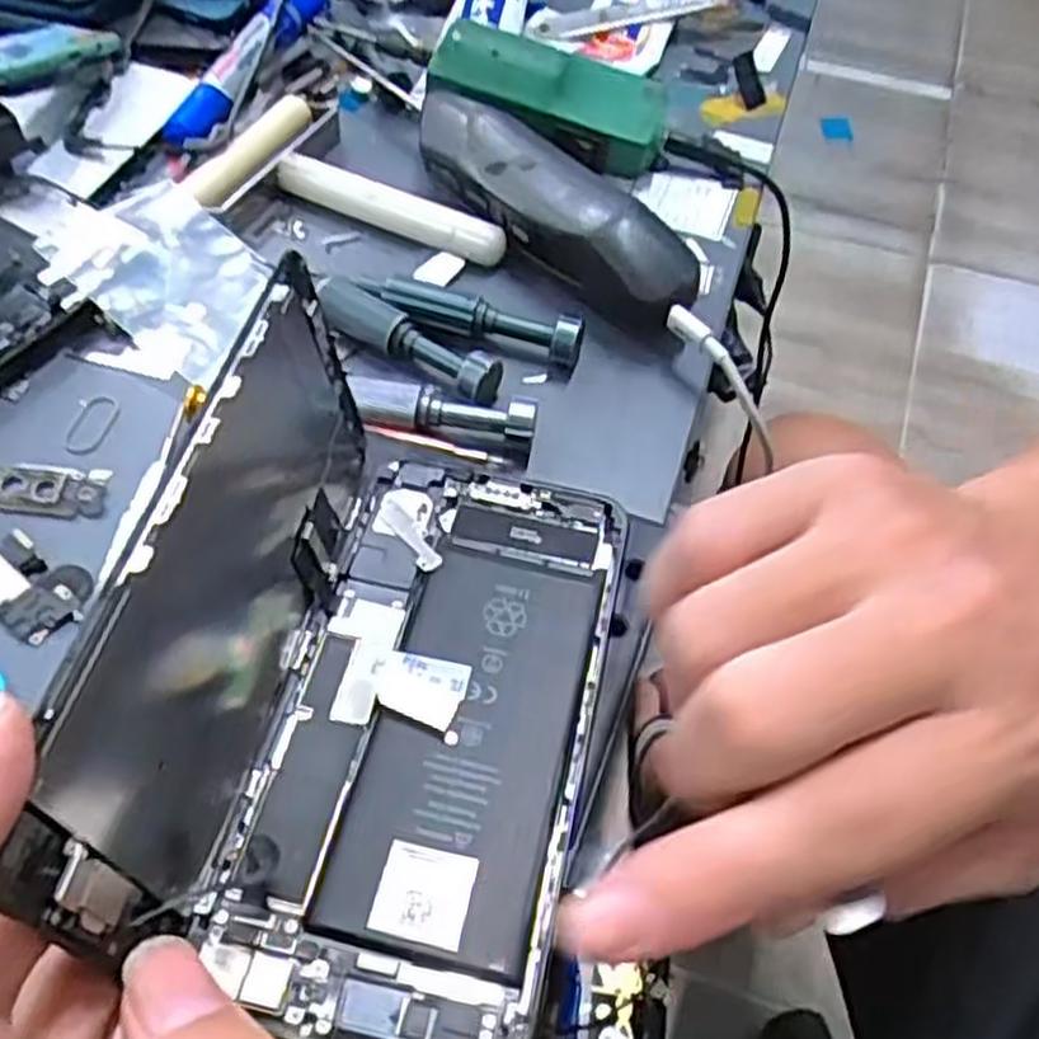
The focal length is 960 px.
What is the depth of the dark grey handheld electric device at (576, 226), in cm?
36.8
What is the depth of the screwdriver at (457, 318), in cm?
34.2
